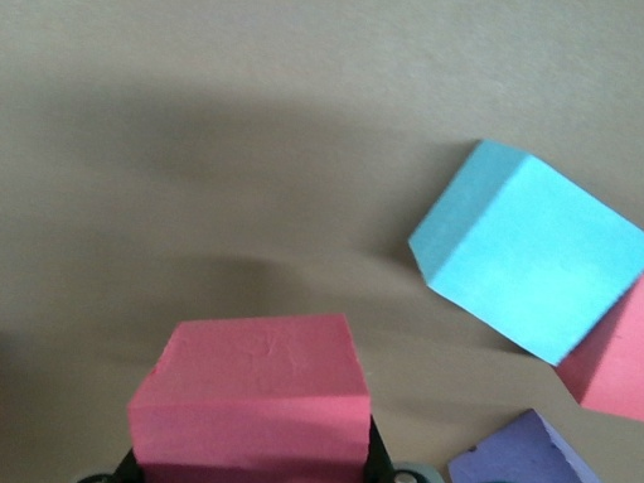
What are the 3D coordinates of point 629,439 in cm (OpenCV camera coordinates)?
(16.3, 10.5, 26.4)

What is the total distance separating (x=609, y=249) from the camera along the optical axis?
0.582ft

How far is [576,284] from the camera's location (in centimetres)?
18.2

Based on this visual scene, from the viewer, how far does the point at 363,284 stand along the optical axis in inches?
9.62

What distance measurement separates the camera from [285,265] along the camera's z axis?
0.24 metres

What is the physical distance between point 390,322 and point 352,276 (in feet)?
0.10

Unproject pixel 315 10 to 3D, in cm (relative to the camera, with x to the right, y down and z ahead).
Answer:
(-0.3, -9.8, 20.9)

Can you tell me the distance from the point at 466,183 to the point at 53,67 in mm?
193

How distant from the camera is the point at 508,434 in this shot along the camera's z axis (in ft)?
0.84

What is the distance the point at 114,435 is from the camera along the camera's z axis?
10.95 inches

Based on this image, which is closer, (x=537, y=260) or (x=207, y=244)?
(x=537, y=260)

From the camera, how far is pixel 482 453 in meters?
0.26

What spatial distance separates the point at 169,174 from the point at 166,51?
0.06 m

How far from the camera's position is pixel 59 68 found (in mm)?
219

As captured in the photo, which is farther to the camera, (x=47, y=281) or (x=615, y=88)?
(x=47, y=281)

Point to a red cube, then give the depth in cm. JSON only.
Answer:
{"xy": [252, 423], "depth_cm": 11.9}

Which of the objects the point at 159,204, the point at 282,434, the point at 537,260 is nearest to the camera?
the point at 282,434

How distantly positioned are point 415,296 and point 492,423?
0.09 meters
